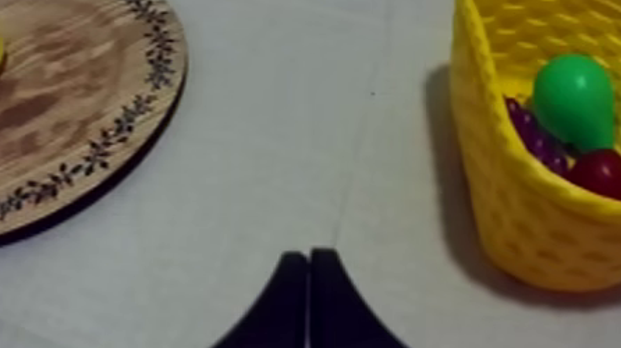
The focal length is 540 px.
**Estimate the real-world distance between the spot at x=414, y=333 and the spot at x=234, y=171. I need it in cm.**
I'd say 14.5 cm.

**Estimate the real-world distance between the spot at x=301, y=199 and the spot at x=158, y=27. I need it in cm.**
I'd say 18.9 cm.

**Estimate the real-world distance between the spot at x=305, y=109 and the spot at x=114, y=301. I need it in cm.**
I'd say 18.4 cm.

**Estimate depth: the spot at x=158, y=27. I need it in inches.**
Maybe 15.9 in.

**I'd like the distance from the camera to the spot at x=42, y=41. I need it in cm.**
Its depth is about 39.4 cm.

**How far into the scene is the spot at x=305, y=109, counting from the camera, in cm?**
Maybe 37.5 cm.

